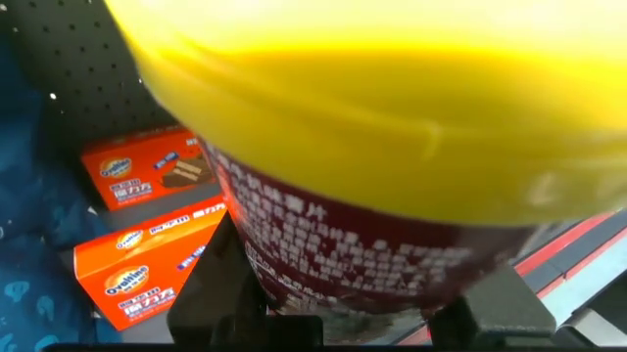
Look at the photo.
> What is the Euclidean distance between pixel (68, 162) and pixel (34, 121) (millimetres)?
The distance is about 162mm.
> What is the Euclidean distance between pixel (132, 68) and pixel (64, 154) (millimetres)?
The distance is about 143mm.
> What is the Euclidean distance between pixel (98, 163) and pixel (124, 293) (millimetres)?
The distance is about 190mm.
